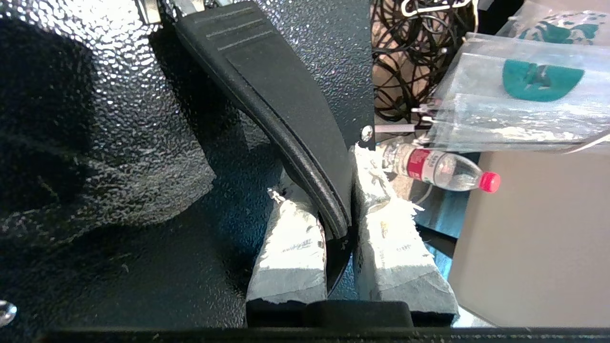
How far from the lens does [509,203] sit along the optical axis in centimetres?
58.6

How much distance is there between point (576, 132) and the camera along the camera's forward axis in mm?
410

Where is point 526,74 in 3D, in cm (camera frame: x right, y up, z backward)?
(31.5, 13.8, -42.4)

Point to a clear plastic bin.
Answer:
[524, 95]

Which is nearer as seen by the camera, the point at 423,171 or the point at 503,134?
the point at 503,134

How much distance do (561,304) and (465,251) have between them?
177mm

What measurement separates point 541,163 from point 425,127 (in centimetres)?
23.8

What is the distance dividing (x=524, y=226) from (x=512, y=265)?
0.077 m

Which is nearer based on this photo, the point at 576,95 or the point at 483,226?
the point at 576,95

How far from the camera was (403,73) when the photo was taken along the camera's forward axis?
2.323 feet

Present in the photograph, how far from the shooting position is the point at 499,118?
1.453 feet

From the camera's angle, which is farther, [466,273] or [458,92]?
[466,273]

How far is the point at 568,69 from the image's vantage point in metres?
0.401

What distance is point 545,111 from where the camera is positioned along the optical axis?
417 mm

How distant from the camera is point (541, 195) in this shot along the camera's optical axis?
544mm

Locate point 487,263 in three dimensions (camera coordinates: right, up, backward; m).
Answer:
(0.366, -0.181, -0.601)

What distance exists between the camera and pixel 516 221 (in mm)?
570

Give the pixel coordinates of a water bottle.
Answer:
(442,169)

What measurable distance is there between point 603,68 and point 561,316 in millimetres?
389
